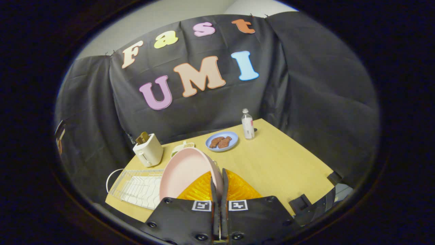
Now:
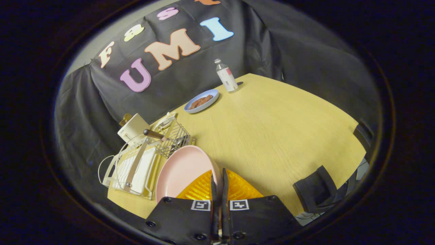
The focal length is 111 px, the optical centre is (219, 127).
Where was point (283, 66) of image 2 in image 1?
[290, 113]
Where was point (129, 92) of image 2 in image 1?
[145, 106]
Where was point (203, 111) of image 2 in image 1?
[224, 152]
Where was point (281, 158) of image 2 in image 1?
[282, 194]
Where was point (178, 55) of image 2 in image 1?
[204, 86]
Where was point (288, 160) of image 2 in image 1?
[286, 194]
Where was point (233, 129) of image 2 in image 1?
[252, 173]
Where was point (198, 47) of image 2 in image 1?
[224, 82]
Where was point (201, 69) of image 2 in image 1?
[221, 106]
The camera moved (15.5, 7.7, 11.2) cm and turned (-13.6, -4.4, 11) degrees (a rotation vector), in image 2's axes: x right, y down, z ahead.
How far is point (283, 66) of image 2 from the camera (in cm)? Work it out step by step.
Match in image 1: (290, 113)
Lens distortion: too large to triangulate
Depth by eye ≈ 63.0 cm
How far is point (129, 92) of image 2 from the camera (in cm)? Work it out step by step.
Match in image 1: (145, 106)
Lens distortion: too large to triangulate
Depth by eye ≈ 70.3 cm
